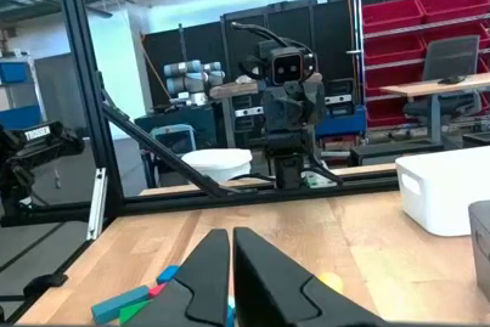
distance from fingertips to the blue block at (x=106, y=311)	384 mm
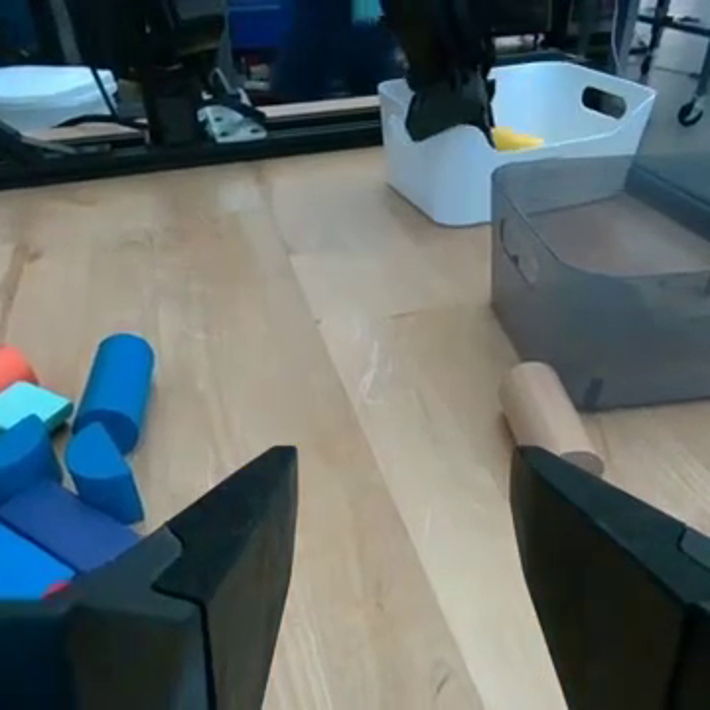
distance from fingertips to the light blue block at (x=26, y=401)	263 mm
